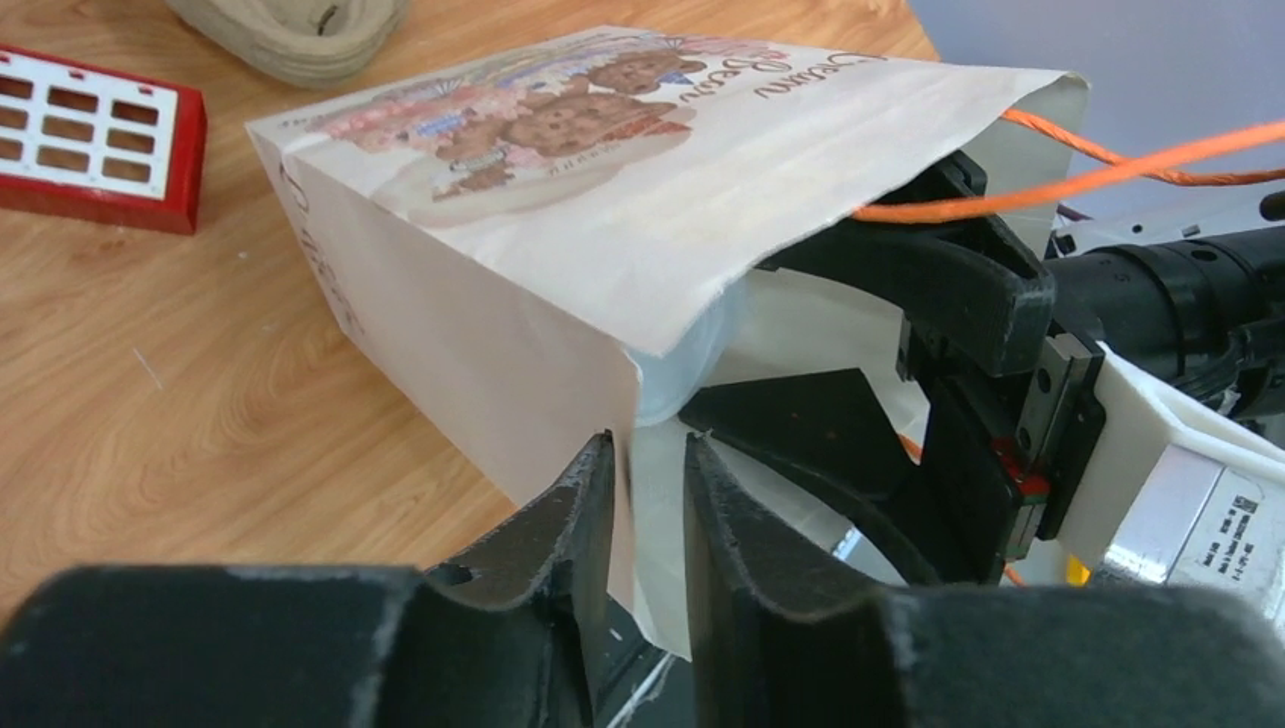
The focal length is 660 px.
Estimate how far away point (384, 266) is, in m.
0.224
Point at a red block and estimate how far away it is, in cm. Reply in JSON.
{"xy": [100, 128], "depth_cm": 29.0}
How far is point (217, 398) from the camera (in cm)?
32.2
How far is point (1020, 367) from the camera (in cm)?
14.5
